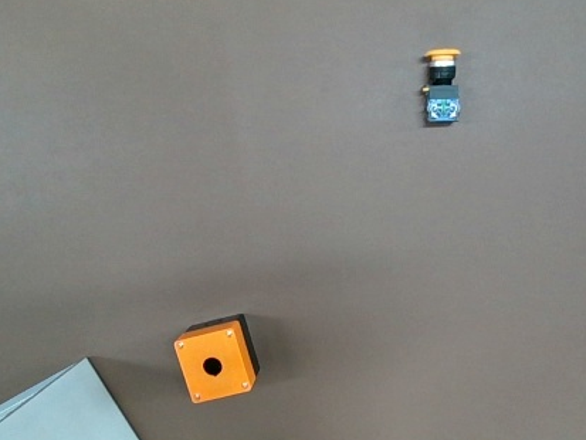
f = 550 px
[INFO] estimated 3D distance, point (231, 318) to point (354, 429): 8.3 in
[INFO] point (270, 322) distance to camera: 26.6 in
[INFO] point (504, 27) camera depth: 23.9 in
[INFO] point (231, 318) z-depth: 26.2 in
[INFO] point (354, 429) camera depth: 26.7 in
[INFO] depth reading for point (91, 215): 27.0 in
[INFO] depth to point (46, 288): 27.7 in
